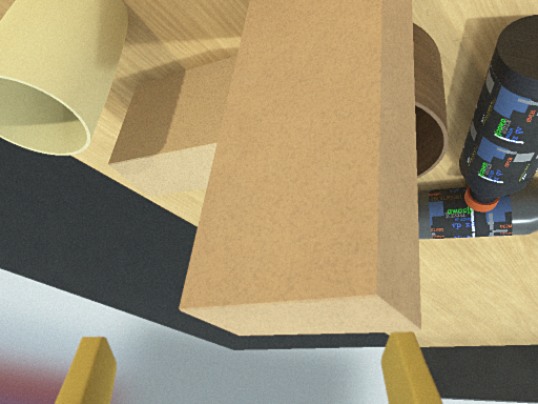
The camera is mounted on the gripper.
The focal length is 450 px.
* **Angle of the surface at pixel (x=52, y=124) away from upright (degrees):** 0°
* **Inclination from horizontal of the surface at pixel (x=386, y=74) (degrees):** 90°
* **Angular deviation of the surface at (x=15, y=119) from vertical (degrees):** 0°
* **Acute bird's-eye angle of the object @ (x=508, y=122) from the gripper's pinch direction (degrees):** 78°
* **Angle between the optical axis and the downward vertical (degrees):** 62°
